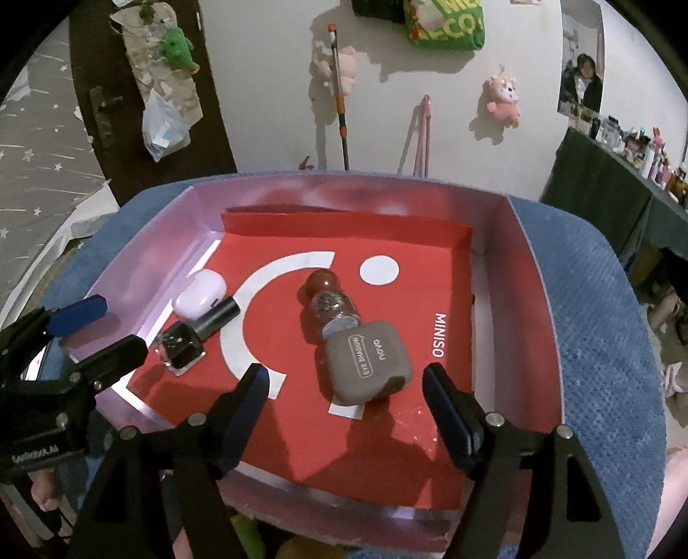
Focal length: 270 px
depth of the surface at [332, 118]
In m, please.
1.08 m.
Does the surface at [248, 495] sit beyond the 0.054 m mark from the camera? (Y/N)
Y.
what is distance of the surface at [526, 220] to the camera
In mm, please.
261 mm.
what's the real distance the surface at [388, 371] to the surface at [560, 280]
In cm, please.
21 cm.
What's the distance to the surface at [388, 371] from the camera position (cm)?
14 cm.
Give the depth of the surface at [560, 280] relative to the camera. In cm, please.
20 cm.
